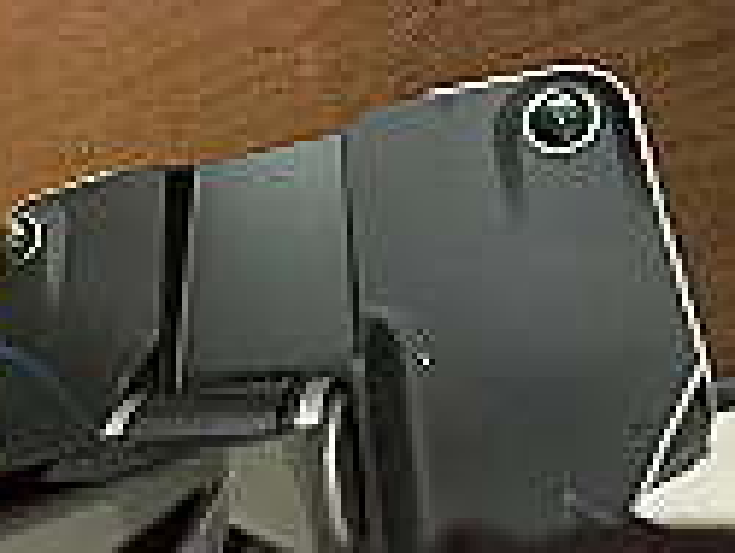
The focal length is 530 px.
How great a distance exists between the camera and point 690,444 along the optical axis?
38.3cm

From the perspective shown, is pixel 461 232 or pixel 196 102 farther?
pixel 196 102

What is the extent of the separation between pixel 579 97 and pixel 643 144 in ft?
0.196

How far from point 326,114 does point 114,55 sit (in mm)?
391

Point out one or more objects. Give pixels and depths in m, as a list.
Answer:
- carpet (44, 91): 0.765 m

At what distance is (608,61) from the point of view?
2.141ft

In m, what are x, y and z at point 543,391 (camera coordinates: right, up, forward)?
(0.128, -0.084, 0.404)

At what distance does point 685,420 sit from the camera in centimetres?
38.3

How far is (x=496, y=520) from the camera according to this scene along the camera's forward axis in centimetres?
39.3

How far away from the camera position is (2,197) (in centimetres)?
86.0

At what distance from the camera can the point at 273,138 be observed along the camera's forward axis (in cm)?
74.1

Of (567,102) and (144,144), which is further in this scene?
(144,144)

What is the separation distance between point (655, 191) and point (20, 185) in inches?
36.29

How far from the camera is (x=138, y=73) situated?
82.2cm

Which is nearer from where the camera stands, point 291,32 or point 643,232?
point 643,232

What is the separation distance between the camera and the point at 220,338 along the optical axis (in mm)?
494

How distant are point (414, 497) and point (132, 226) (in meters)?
0.370

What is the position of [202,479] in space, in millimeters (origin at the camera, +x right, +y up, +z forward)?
(-69, -85, 217)
